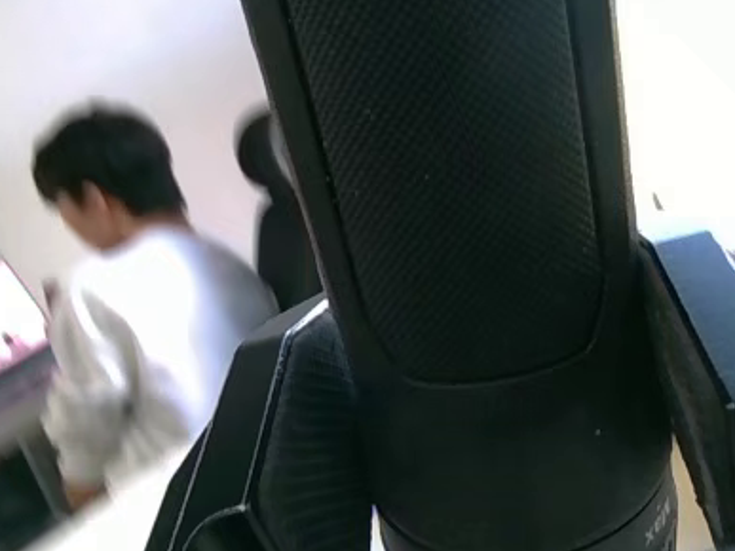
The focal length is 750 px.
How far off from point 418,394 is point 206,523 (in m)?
0.024

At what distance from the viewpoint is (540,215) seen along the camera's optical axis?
66 mm

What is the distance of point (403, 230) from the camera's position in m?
0.068

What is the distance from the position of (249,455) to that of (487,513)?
0.029 meters

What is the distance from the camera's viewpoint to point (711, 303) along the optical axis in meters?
0.065

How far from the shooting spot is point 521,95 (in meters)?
0.061

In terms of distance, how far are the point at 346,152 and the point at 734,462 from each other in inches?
1.64

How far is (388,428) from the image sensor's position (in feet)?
0.262

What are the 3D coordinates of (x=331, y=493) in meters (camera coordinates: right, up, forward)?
(-0.003, -0.022, 0.076)

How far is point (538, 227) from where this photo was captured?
0.219 ft

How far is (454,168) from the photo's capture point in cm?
6.4

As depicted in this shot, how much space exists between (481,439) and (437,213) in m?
0.026

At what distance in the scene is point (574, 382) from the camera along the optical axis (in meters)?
0.074

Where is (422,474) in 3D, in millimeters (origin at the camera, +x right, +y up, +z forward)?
(6, -21, 81)

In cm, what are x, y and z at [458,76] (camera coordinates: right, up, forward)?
(0.8, 1.6, 6.1)

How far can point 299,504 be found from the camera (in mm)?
69

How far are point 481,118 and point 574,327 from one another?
23 millimetres
